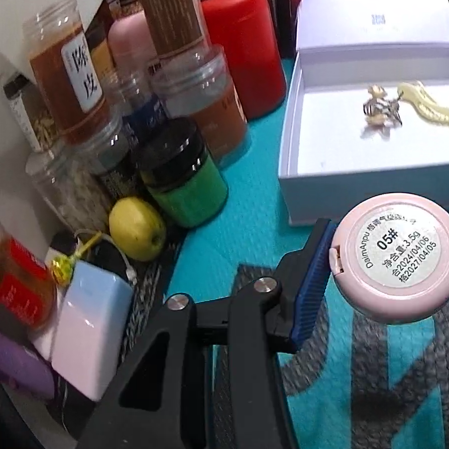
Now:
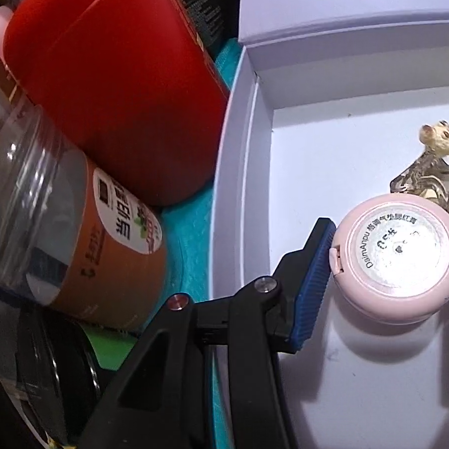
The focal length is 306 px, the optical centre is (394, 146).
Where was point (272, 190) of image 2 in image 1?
[303, 114]
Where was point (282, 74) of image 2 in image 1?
[313, 68]
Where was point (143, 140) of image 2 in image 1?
[252, 77]
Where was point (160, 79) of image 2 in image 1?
[266, 53]
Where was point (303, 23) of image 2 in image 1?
[325, 45]
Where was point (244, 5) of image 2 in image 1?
[299, 35]
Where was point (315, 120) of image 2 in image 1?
[326, 91]
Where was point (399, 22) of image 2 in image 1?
[366, 47]
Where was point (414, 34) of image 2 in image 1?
[373, 52]
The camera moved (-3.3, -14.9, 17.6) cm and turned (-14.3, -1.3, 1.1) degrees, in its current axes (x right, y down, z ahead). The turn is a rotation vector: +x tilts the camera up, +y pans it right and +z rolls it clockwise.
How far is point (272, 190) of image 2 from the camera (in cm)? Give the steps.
In image 1: (303, 114)
Lens distortion: too large to triangulate
Depth ~ 16.0 cm
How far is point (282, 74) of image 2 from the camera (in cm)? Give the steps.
In image 1: (313, 68)
Lens distortion: too large to triangulate
Depth ~ 16.9 cm
